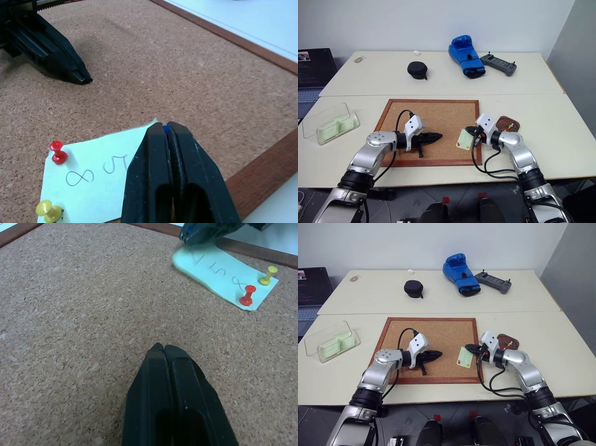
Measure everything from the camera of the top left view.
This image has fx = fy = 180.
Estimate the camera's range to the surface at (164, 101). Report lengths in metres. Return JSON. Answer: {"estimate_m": 0.145}
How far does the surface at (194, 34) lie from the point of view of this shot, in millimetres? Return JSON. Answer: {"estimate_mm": 224}
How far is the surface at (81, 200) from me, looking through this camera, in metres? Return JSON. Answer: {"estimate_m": 0.094}
